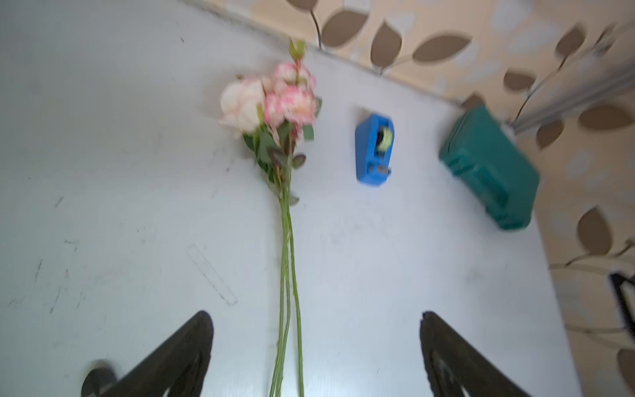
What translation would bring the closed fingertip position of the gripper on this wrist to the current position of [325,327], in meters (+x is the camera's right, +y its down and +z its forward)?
(0.014, 0.126, 0.227)

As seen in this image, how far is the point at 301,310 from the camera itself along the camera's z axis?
31.6 centimetres

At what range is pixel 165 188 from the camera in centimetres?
29.7

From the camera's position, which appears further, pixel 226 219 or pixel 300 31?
pixel 300 31

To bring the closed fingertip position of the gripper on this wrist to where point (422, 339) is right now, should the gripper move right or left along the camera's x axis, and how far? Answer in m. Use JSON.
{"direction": "right", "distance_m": 0.044}

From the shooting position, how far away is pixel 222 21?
1.294 ft

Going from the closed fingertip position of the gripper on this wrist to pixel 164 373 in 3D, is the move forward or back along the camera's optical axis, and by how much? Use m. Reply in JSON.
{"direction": "back", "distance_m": 0.029}

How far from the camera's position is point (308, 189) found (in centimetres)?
36.9

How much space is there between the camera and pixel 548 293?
1.770 feet

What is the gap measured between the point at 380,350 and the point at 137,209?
393 millimetres

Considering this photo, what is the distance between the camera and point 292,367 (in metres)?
0.294

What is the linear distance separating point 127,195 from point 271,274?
0.679 feet

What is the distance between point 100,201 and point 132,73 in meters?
0.180

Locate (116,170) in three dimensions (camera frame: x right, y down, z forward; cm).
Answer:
(-25.6, -3.3, 28.4)

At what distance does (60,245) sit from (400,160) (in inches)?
20.69

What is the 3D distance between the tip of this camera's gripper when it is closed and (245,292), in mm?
234

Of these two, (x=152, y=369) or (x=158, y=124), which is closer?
(x=152, y=369)

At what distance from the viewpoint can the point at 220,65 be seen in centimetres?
37.2

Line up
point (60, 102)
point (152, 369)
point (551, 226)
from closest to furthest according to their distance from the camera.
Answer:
point (152, 369) < point (60, 102) < point (551, 226)

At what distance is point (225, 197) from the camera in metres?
0.321

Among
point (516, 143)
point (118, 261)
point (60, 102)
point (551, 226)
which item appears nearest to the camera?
point (118, 261)

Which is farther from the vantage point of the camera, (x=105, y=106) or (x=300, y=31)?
(x=300, y=31)

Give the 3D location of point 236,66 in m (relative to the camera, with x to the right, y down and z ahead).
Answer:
(-0.137, -0.212, 0.381)

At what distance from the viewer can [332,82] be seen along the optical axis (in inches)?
17.74

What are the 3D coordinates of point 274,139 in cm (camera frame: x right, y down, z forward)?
(-5.8, -7.7, 31.0)

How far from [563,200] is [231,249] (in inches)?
34.32

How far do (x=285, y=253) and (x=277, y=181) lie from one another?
10.0cm
